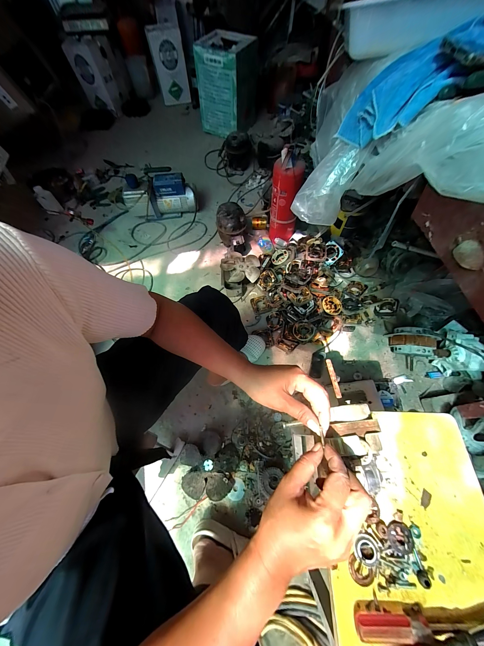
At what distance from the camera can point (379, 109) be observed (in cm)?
42.1

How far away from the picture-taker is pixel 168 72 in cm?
162.9

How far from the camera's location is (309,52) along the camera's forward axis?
148.8 cm

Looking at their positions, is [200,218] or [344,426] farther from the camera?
[200,218]

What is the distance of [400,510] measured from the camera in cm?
32.4

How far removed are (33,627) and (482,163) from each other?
80.6cm

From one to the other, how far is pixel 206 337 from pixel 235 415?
53.9 cm

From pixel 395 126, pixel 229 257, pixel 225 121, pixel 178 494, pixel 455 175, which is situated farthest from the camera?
pixel 225 121

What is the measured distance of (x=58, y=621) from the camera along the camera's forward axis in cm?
26.8

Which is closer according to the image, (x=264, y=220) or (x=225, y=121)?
(x=264, y=220)

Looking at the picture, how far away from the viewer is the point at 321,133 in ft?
2.137

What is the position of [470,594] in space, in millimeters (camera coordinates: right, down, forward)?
(294, 350, 283)

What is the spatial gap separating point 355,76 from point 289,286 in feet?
1.838

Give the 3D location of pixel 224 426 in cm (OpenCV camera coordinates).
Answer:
(-6.3, 36.6, 77.9)

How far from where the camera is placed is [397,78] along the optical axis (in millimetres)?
392

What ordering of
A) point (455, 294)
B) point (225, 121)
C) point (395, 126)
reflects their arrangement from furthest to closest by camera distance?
point (225, 121) > point (455, 294) > point (395, 126)

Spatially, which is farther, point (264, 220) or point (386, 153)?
point (264, 220)

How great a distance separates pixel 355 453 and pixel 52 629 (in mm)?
429

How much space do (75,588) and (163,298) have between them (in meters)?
0.415

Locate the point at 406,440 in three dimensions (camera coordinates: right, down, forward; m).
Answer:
(0.272, 0.193, 0.361)

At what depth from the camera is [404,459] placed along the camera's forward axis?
0.352 metres

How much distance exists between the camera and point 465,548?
0.985ft

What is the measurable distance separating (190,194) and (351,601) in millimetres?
1434
